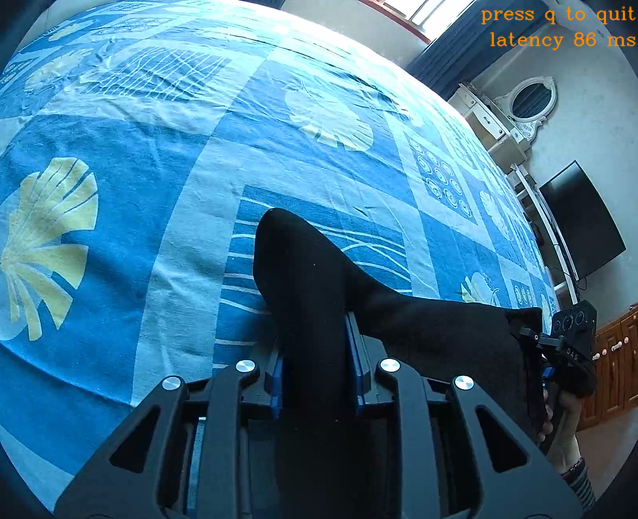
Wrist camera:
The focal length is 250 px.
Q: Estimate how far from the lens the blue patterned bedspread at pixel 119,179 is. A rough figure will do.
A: It's 12 centimetres away.
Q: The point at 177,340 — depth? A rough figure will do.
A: About 10 centimetres from the camera.
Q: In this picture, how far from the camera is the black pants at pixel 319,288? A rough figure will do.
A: The black pants at pixel 319,288 sits about 11 centimetres away.
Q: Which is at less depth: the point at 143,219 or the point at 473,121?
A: The point at 143,219 is the nearer one.
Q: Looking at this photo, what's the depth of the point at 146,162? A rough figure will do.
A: That's 13 centimetres.
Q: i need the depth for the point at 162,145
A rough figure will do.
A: 14 centimetres or so.
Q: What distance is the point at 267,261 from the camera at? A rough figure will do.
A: Depth: 12 centimetres.
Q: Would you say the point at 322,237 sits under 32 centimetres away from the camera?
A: yes
